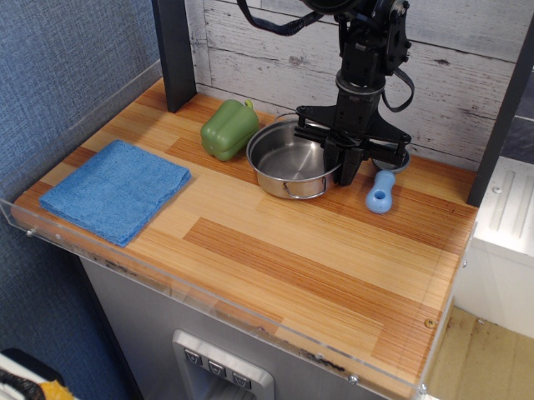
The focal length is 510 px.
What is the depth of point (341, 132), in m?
0.44
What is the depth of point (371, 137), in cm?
43.6
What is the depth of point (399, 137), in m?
0.43
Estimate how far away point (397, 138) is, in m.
0.43
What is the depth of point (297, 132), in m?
0.47
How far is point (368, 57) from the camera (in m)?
0.39
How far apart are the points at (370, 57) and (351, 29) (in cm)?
3.6
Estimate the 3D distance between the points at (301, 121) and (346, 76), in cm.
7.1
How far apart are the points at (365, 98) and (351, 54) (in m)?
0.04
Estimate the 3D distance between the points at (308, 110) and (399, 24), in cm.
11.8
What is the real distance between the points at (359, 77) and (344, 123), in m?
0.05
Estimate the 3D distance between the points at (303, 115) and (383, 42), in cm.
9.8
